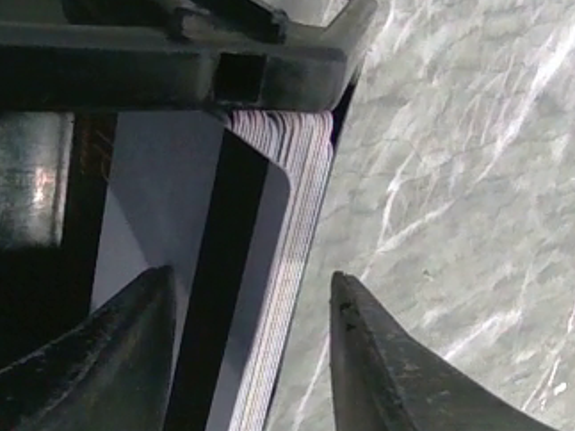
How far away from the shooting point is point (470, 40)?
22.6 centimetres

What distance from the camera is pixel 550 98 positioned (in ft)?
0.840

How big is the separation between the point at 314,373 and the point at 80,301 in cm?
10.0

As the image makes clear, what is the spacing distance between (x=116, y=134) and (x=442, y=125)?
11.5 centimetres

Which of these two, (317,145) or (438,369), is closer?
(438,369)

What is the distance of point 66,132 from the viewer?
17.7 centimetres

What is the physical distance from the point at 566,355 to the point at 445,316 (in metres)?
0.090

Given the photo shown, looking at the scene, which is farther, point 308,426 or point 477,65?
point 308,426

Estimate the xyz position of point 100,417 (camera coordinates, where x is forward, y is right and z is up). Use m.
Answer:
(0.088, -0.021, -0.023)

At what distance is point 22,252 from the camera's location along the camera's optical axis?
7.27 inches

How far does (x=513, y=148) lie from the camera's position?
0.849ft

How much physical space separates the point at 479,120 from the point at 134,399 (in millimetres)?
171

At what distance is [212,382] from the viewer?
0.143 meters

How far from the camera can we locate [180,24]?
10.4 centimetres

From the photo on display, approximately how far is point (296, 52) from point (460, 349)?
0.216 metres

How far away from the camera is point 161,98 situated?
3.91 inches

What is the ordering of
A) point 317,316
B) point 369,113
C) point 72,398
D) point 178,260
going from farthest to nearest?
1. point 317,316
2. point 369,113
3. point 178,260
4. point 72,398

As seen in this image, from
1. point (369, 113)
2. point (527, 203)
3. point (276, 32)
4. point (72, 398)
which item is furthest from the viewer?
point (527, 203)

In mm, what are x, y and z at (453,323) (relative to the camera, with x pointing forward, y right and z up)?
(290, 62, -40)

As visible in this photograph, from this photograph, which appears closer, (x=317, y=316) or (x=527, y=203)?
(x=317, y=316)

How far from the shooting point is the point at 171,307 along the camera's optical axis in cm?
14.2

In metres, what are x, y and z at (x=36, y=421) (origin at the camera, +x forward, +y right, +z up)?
(0.078, -0.025, -0.021)
